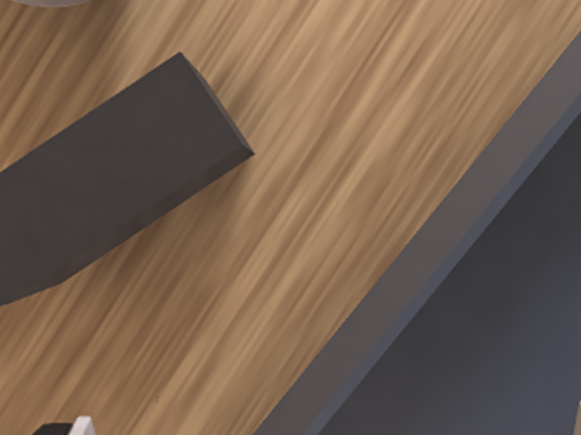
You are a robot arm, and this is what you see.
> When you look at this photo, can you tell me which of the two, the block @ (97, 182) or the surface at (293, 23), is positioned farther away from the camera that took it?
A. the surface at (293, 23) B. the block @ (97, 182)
A
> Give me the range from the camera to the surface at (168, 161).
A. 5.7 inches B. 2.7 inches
A
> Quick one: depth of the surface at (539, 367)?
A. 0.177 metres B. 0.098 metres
A
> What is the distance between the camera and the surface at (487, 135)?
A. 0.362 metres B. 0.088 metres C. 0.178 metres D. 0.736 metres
C
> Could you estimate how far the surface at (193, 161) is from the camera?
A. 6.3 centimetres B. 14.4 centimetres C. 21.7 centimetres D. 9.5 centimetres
B
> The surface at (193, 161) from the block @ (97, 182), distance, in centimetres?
2.3 centimetres
